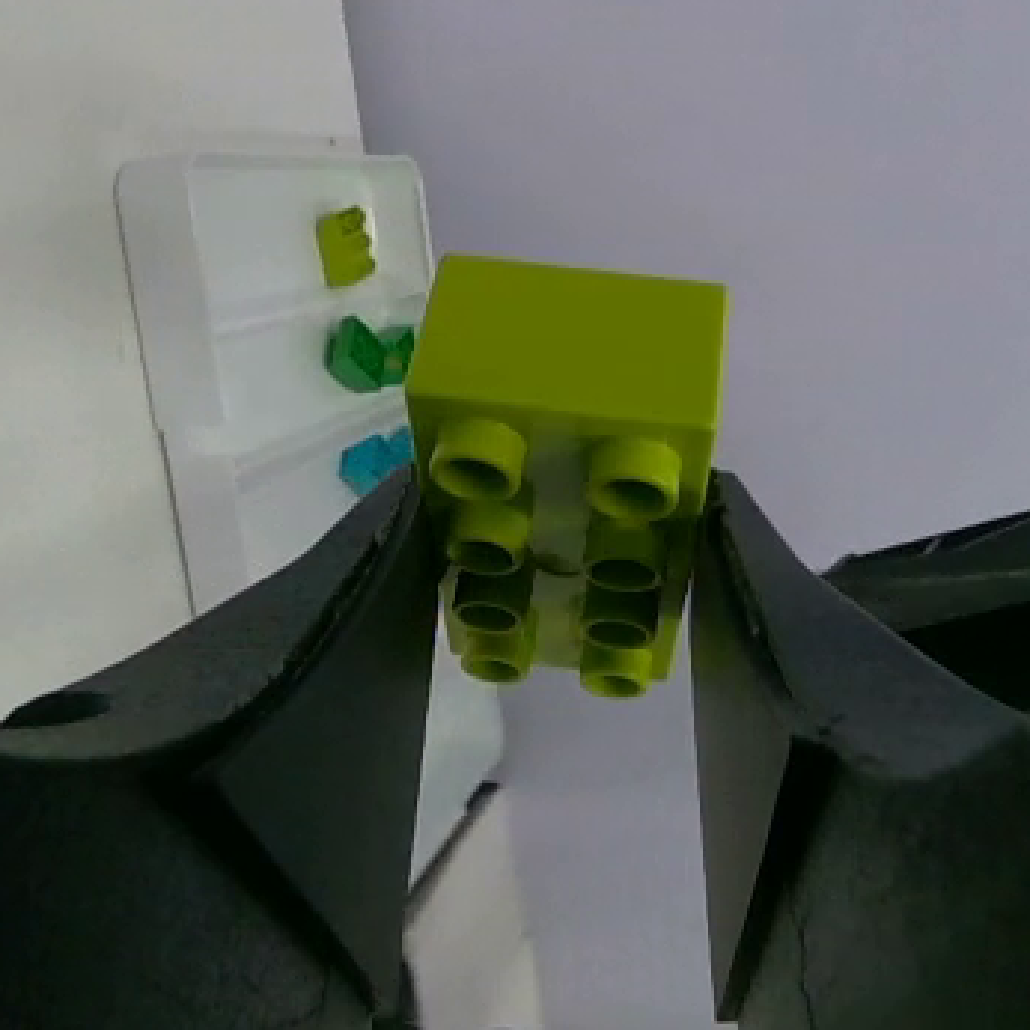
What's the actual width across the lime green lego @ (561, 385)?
0.030 metres.
